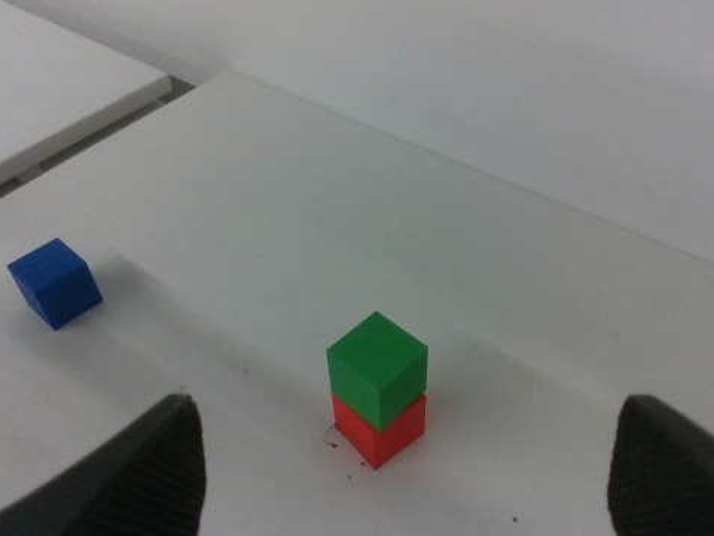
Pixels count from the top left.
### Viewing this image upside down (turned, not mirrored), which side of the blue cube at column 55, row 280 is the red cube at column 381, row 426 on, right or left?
left

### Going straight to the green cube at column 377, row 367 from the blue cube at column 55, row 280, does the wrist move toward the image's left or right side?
right

